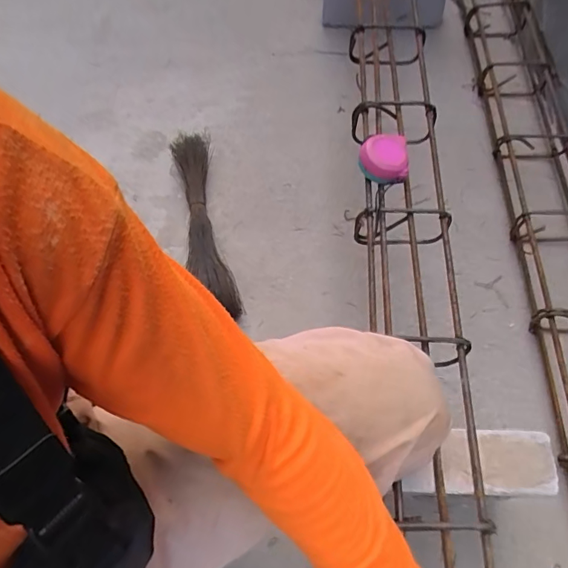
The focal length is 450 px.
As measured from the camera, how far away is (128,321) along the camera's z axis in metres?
0.241

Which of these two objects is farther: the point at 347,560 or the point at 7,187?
the point at 347,560

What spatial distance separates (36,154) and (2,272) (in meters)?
0.053

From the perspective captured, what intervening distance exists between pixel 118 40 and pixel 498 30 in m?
0.994

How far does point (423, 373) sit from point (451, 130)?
75.6 centimetres

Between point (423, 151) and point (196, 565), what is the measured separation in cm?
77.7

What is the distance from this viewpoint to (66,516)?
0.234 m

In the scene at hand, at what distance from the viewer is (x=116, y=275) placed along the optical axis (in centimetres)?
22.8

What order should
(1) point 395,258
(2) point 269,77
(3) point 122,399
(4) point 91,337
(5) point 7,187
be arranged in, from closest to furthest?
(5) point 7,187 < (4) point 91,337 < (3) point 122,399 < (1) point 395,258 < (2) point 269,77

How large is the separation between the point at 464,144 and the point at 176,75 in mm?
754

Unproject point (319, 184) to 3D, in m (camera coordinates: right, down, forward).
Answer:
(0.077, -0.217, 0.982)

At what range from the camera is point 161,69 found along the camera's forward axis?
122.0 centimetres

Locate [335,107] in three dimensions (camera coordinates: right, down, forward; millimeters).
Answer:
(130, -443, 1126)

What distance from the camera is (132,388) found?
0.262 metres

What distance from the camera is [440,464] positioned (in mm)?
535

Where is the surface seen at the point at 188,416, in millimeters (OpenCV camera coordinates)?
(-62, 87, 294)

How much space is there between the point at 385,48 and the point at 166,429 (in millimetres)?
837

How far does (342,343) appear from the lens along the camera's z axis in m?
0.484

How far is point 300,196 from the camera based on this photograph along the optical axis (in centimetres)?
97.9

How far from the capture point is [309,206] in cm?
96.7

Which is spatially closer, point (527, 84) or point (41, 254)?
point (41, 254)

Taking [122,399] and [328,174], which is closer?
[122,399]

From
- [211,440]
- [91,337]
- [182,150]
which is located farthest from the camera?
[182,150]
